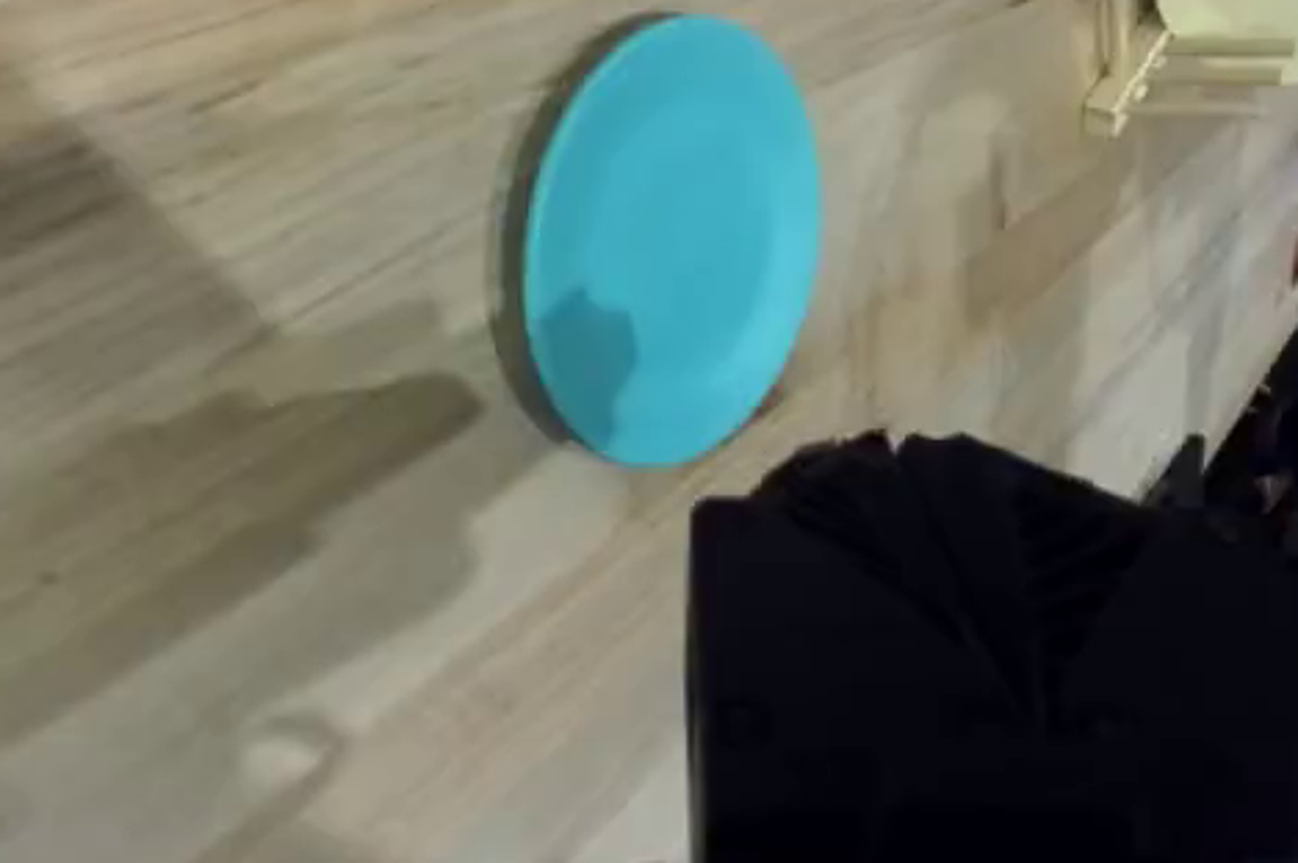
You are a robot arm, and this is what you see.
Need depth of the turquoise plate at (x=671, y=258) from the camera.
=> Close to 26.1 centimeters.
